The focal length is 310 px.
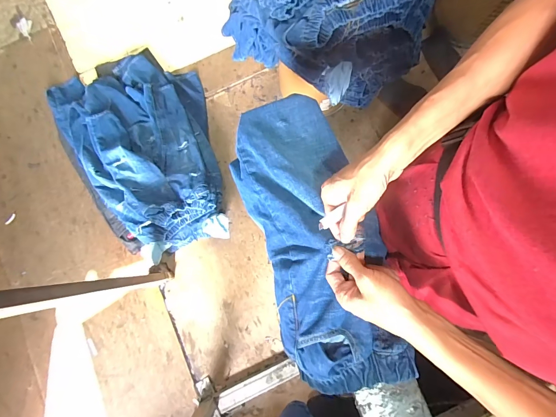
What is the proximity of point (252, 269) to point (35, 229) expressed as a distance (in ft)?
3.340

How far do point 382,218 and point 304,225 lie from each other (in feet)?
0.419

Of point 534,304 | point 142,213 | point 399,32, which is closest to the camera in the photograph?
point 534,304

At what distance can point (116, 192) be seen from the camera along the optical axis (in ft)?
4.297

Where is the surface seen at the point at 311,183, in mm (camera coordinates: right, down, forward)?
(52, -38, 485)

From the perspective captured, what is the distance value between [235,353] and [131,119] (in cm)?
112.6

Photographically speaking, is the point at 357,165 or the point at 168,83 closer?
the point at 357,165

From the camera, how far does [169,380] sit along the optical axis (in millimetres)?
1306

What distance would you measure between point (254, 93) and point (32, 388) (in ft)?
5.407

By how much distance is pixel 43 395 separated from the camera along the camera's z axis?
1.347 m

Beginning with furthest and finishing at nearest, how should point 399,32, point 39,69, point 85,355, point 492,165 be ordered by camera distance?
point 39,69
point 85,355
point 399,32
point 492,165

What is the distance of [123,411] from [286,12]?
60.15 inches

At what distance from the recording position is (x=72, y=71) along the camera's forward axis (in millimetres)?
1564

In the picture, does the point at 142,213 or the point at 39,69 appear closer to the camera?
the point at 142,213

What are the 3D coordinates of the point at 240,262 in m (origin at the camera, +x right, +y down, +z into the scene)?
(-0.169, 0.243, 1.410)

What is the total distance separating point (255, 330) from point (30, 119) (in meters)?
1.509

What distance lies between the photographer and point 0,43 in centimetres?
163.5

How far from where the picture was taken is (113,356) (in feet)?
4.146

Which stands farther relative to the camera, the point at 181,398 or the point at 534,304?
the point at 181,398

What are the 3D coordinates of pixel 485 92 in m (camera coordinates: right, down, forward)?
(0.228, -0.127, 0.343)

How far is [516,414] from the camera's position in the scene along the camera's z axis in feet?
0.955

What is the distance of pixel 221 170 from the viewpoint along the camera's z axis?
146.0 centimetres

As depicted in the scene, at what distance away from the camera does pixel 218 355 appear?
52.33 inches
